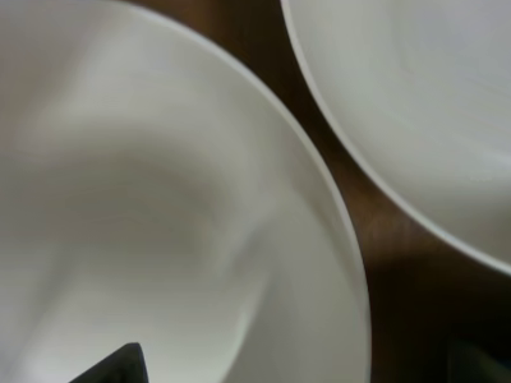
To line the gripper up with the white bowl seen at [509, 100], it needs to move 86 mm to the right.
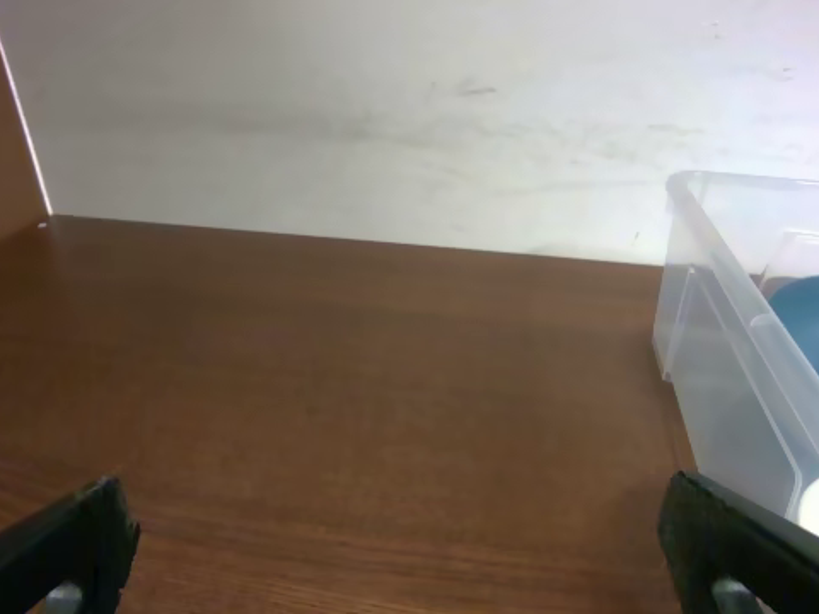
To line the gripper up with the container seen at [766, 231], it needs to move 281 mm to the right.
